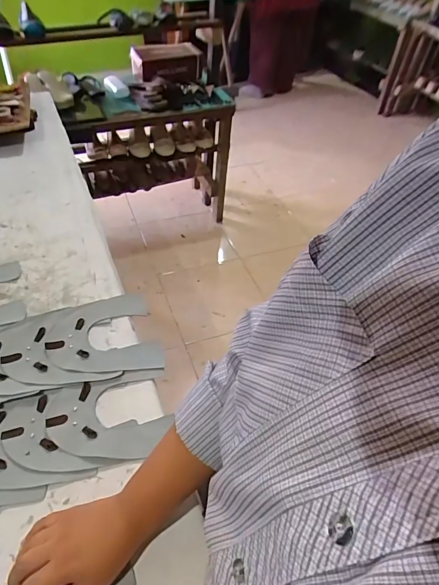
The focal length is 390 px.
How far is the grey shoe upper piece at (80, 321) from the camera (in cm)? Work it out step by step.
Edge pixels: (46, 353), (159, 346)
True span ≈ 17.4 cm
Apparent span = √((159 - 46)² + (353 - 346)²) = 113 px
Distance from the camera = focal length · true span / apparent span = 390 · 17.4 / 113 = 60.1 cm
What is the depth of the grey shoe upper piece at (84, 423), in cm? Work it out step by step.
Edge pixels: (45, 418), (173, 418)
True span ≈ 16.5 cm
Apparent span = 173 - 45 = 128 px
Distance from the camera = focal length · true span / apparent span = 390 · 16.5 / 128 = 50.3 cm
